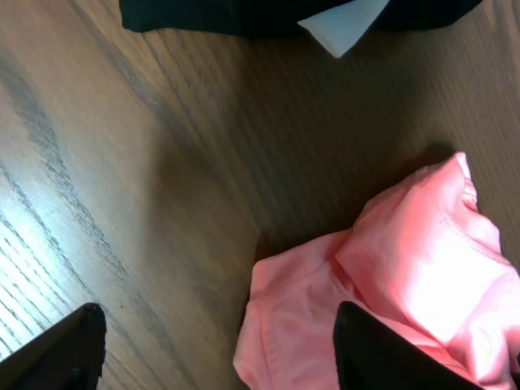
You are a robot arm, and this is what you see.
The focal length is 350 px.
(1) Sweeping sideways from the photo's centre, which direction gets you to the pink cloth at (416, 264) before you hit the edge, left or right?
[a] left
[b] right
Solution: b
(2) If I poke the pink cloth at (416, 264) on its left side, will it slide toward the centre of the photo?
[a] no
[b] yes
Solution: a
